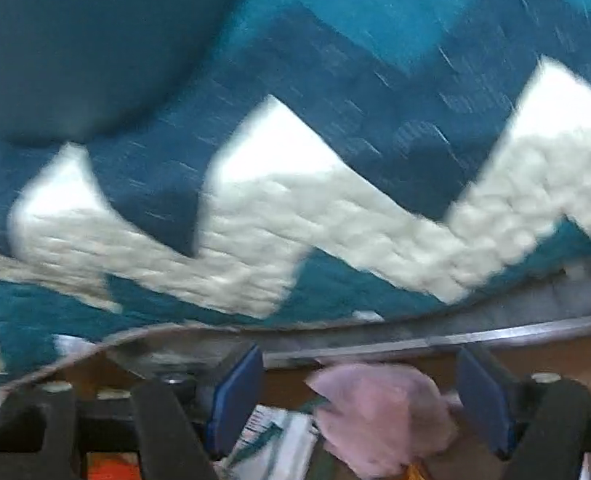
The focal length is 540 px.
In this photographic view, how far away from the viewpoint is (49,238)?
332mm

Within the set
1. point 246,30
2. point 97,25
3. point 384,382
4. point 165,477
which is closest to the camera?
point 165,477

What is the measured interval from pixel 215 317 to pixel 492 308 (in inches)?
9.87

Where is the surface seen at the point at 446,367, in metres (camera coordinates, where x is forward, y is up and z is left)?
(0.572, -0.142, -0.165)

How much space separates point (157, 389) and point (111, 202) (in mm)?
229

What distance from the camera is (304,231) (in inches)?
11.83

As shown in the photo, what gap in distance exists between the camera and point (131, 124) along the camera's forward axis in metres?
0.322

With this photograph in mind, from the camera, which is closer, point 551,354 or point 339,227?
point 339,227

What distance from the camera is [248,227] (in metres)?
0.302

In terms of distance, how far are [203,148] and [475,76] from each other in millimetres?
150

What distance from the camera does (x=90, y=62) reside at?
0.930 feet

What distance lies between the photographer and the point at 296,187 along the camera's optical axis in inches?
10.88

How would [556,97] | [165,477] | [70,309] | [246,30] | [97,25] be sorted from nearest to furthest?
[165,477] < [556,97] < [97,25] < [246,30] < [70,309]

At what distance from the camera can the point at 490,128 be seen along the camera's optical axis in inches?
9.38

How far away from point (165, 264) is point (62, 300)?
15.5 cm

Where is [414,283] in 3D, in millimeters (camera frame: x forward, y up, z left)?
(336, -27, -75)

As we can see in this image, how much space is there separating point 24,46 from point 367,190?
0.693 feet

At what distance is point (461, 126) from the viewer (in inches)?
9.60

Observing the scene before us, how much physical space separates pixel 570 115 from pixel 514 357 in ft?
1.276

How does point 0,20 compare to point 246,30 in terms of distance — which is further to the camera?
point 246,30

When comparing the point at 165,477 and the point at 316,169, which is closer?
the point at 165,477

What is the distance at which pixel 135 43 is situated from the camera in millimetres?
286

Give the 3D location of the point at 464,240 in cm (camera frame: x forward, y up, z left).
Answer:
(29.7, 0.0, -9.5)
